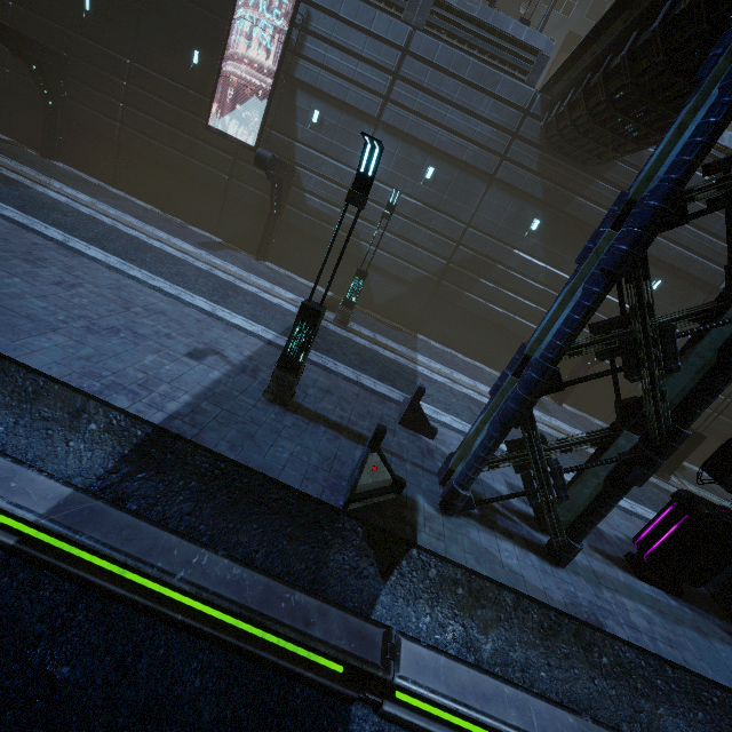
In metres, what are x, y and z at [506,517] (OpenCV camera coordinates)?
(3.24, 3.50, 8.45)

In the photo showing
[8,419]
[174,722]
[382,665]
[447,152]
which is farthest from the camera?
[447,152]

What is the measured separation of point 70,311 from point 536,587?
1131 centimetres

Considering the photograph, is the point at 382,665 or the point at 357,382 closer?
the point at 382,665

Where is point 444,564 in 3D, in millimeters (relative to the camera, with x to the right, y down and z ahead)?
(1414, 3581, 6605)

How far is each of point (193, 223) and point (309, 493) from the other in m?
18.7

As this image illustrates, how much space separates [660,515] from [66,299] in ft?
48.5

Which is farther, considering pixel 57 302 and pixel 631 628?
pixel 57 302

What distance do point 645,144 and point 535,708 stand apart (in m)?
15.6

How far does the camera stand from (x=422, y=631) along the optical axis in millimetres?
6129

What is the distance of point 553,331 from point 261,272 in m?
14.4

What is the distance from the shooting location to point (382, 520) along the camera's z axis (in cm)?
669

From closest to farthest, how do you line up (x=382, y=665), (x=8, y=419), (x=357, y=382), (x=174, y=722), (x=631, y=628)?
(x=174, y=722) → (x=382, y=665) → (x=8, y=419) → (x=631, y=628) → (x=357, y=382)

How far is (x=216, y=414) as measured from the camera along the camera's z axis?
7297mm

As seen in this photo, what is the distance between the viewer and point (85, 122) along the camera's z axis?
1864 cm

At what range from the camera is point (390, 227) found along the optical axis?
18438 mm

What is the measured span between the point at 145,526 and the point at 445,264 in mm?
17065

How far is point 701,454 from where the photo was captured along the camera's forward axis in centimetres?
2059

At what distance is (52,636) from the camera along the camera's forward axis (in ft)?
14.2

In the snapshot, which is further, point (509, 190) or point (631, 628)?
point (509, 190)

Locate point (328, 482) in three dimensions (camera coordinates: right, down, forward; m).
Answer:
(-0.71, 2.21, 6.98)

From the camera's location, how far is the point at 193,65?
17344 millimetres

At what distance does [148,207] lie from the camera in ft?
62.8
